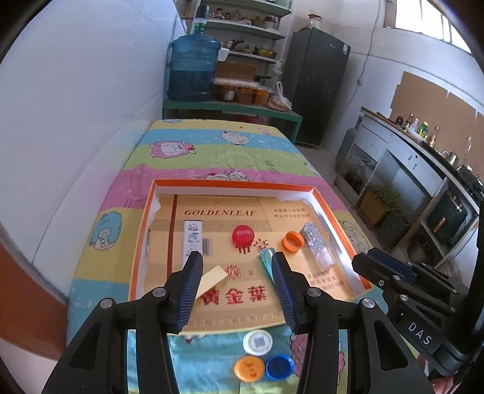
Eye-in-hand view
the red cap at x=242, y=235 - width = 3.0 centimetres
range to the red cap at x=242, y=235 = 24.9 centimetres
